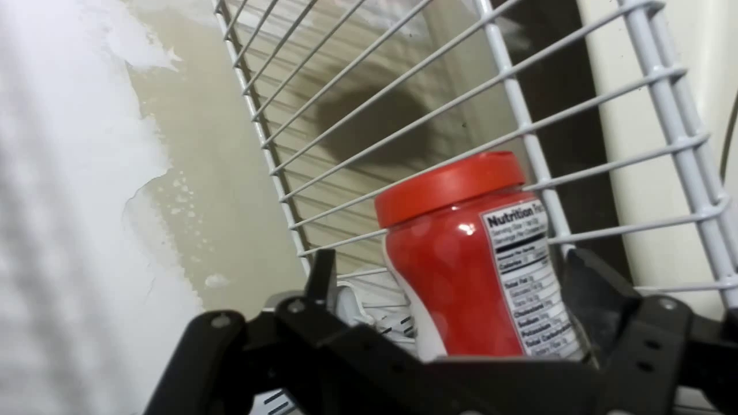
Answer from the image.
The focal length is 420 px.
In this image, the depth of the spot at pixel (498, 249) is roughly 14.9 cm.
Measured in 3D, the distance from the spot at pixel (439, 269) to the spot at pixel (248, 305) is 25.4 cm.
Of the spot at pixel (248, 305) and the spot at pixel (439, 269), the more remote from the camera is the spot at pixel (248, 305).
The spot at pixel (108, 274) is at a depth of 31.3 cm.
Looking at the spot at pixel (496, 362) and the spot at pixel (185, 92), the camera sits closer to the spot at pixel (496, 362).
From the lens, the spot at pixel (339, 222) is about 43.8 cm away.
